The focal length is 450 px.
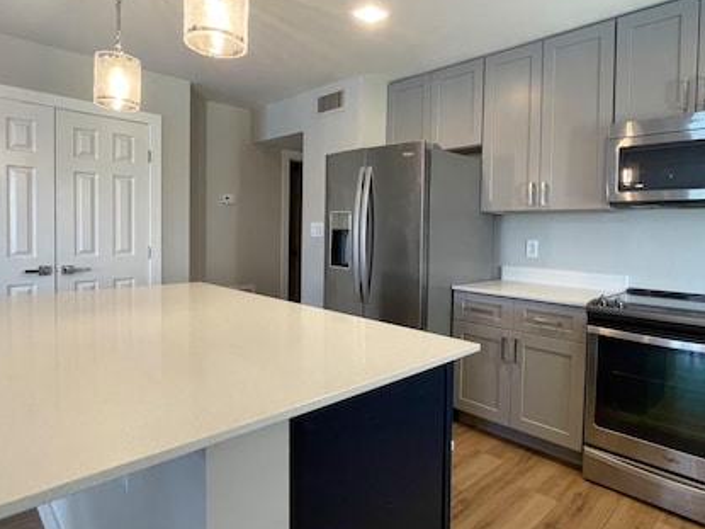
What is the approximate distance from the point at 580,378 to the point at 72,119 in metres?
3.72

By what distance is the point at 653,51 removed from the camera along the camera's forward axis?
2.14 m

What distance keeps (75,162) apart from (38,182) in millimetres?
271

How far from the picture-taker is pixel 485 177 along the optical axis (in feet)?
9.71

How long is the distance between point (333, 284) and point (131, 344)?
2061 mm

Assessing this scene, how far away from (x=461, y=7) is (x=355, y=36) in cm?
71

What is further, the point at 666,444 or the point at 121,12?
the point at 121,12

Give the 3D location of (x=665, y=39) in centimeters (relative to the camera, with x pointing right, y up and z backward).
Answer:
(159, 114, -210)

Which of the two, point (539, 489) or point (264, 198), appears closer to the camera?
point (539, 489)

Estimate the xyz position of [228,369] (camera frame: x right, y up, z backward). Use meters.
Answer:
(-0.28, -0.24, -1.10)

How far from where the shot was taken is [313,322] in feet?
5.28

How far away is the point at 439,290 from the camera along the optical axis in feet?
9.14

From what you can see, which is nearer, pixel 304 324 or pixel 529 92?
pixel 304 324

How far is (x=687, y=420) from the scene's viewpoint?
1896mm

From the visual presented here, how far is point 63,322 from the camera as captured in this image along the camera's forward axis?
1.63 m

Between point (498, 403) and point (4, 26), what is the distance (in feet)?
12.5

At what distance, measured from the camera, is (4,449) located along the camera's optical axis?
74cm

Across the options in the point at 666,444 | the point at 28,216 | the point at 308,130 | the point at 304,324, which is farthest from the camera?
the point at 308,130

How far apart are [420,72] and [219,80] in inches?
65.8

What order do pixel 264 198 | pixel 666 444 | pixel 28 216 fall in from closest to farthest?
pixel 666 444, pixel 28 216, pixel 264 198

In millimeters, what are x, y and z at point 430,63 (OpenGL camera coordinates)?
(569, 1431, -3112)

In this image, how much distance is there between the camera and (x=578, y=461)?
2365 mm

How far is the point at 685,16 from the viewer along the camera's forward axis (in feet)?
6.65
